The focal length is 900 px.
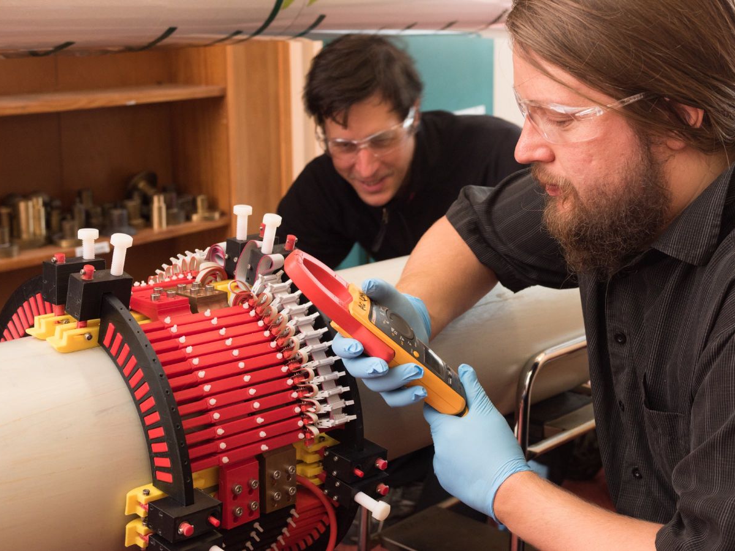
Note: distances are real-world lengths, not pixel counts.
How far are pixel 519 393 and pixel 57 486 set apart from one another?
0.63 metres

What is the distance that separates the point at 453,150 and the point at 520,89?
3.49 feet

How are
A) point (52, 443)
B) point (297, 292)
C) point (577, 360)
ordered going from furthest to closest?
point (577, 360) → point (297, 292) → point (52, 443)

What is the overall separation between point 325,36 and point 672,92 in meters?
0.69

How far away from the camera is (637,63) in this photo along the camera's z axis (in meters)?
0.88

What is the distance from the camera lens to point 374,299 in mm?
1027

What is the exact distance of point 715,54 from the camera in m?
0.91

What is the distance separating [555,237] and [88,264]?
496mm

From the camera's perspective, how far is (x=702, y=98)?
899 mm

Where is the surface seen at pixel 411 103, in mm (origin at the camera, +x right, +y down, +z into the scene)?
(95, -371, 1937)

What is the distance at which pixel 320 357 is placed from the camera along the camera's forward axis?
35.1 inches

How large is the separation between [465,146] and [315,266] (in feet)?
3.87

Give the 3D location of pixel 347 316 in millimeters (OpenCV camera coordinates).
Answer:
(-19, 38, 850)

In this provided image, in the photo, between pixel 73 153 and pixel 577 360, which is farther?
pixel 73 153

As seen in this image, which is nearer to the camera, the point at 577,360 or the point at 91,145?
the point at 577,360

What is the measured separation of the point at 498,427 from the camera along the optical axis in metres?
0.94

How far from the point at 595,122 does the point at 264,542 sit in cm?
54

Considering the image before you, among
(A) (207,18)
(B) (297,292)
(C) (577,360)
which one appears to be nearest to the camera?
(B) (297,292)

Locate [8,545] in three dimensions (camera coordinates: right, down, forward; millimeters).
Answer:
(-290, 219, 744)

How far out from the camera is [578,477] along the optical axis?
7.65ft

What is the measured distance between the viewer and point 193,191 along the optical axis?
2801 mm

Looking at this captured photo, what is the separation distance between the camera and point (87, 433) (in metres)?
0.78

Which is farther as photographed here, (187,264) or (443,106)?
(443,106)
